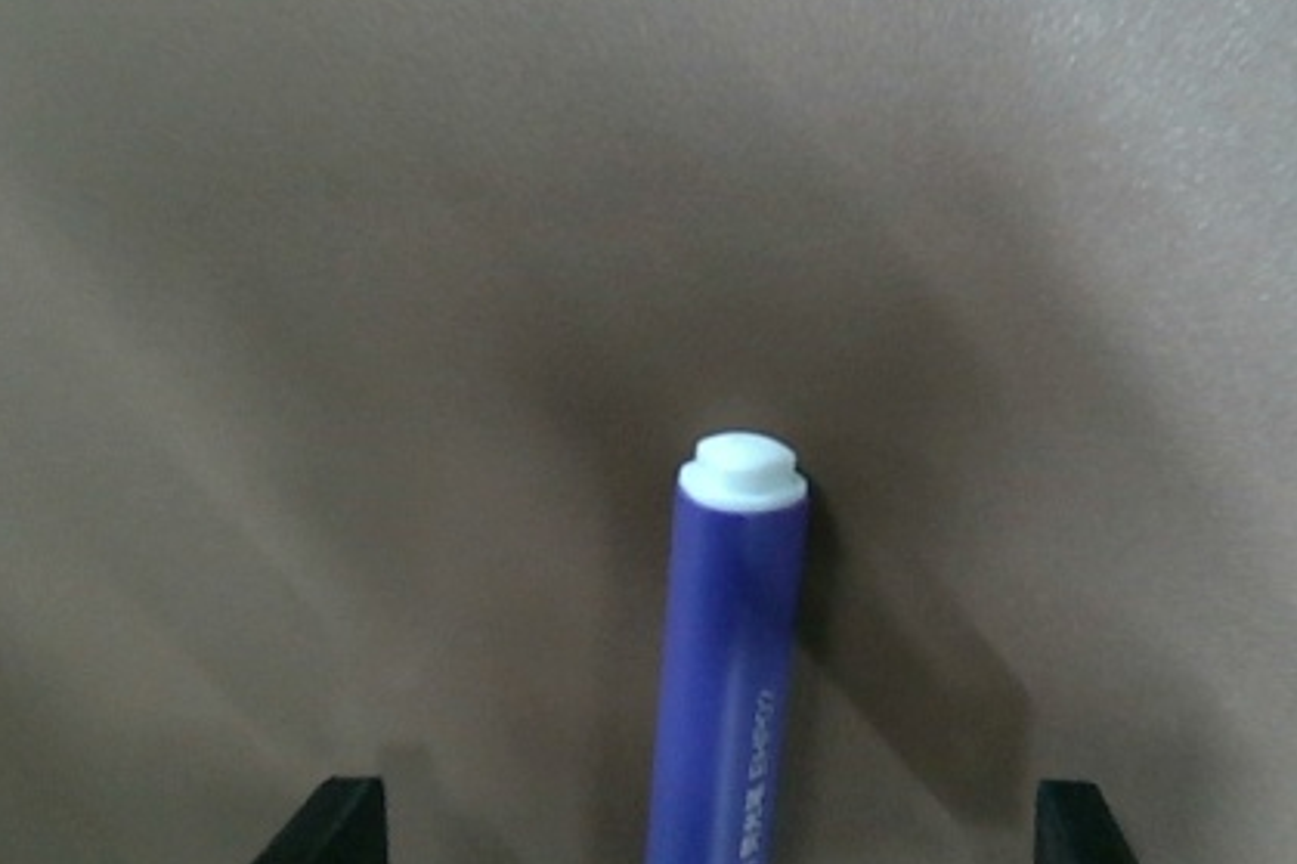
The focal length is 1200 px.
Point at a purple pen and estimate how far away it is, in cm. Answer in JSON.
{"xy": [738, 506], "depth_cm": 13.9}
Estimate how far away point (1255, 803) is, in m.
0.149
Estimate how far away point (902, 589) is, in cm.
14.8
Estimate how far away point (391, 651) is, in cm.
15.7
